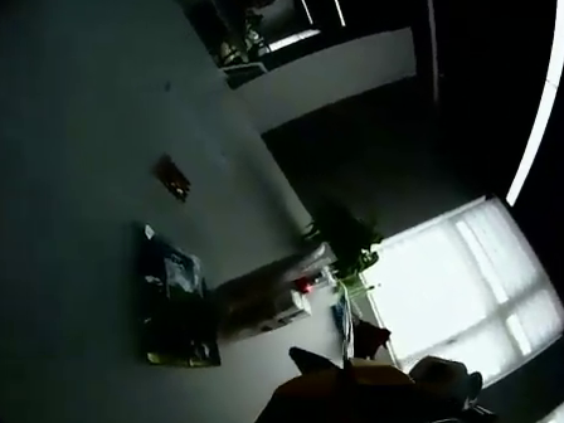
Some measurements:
> Could you figure out which of the small packet located at <171, 176> and the potted plant located at <341, 239> is farther away? Answer in a sentence.
I'd go with the potted plant.
> dist the bottles located at <291, 296> to the small packet located at <171, 176>? [inches] Round it. Answer in a sentence.
It comes to 11 in.
> Estimate the camera's range to the dark sachet located at <178, 311>. [inches] Round it. Answer in a sentence.
I'd say 11 in.
> Can you see whether the bottles located at <291, 296> or the point at <515, 355> is farther from the camera? Answer in a sentence.
The more distant is the point at <515, 355>.
> I'm trying to figure out if the point at <259, 58> or the point at <316, 365> is closer to the camera. Which? Answer in a sentence.
It's the point at <316, 365>.
> Check which of the point at <259, 117> and the point at <236, 272> is farther from the camera. Tell me briefly.
The point at <259, 117>, by depth.
> Of the point at <436, 305> and the point at <320, 90>, which is a longer way from the camera? Answer in a sentence.
The point at <320, 90> lies farther out.
> I'd like to know the distance between the point at <316, 365> and the point at <259, 117>. [inches] Round it. Answer in a sentence.
They're about 124 in apart.
